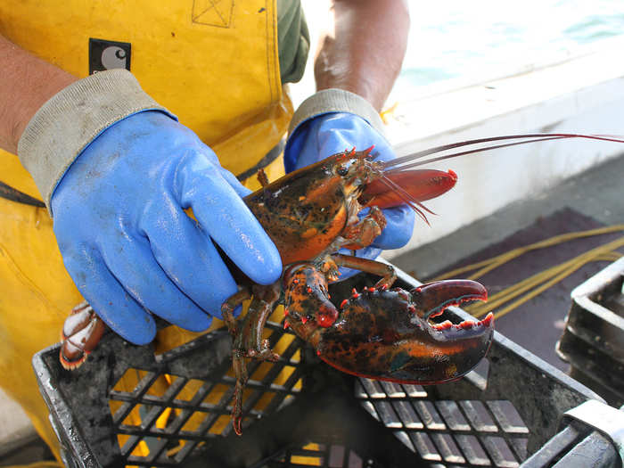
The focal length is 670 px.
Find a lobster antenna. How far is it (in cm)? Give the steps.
Location: (465, 152)
Edge pixels: (387, 170), (562, 136)
Size in pixels = √((562 − 387)² + (170 − 136)²) = 178 px
Physical size ≈ 15.6 cm
Depth = focal length × physical size / size in pixels = 670 × 15.6 / 178 = 58.7 cm
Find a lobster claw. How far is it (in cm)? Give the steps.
Location: (407, 335)
Edge pixels: (316, 344), (493, 326)
Size in pixels = √((493 − 316)² + (344 − 326)²) = 178 px
Physical size ≈ 12.3 cm
Depth = focal length × physical size / size in pixels = 670 × 12.3 / 178 = 46.3 cm
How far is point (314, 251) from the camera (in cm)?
55.8
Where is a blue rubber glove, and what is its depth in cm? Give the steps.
Location: (156, 228)
Edge pixels: (94, 141), (218, 316)
Size in pixels = √((218 − 94)² + (316 − 141)²) = 214 px
Physical size ≈ 15.7 cm
Depth = focal length × physical size / size in pixels = 670 × 15.7 / 214 = 49.2 cm
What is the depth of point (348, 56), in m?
0.763
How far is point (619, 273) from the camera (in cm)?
60.0
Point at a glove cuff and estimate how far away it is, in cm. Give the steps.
Location: (78, 123)
Edge pixels: (25, 166), (134, 77)
Size in pixels = √((134 − 25)² + (166 − 77)²) = 141 px
Physical size ≈ 10.5 cm
Depth = focal length × physical size / size in pixels = 670 × 10.5 / 141 = 49.9 cm
